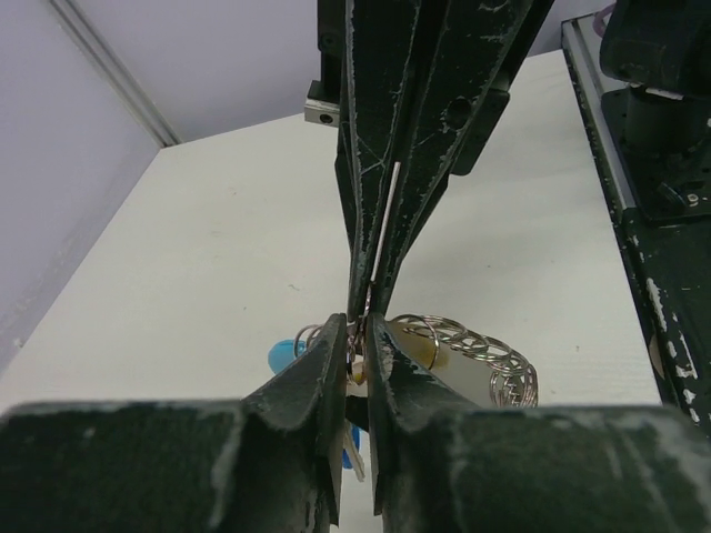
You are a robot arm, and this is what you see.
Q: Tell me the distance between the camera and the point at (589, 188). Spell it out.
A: Forty-one centimetres
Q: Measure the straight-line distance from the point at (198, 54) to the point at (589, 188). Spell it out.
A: Sixty-five centimetres
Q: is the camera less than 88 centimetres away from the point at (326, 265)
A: Yes
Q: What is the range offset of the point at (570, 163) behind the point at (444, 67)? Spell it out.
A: Thirty-two centimetres
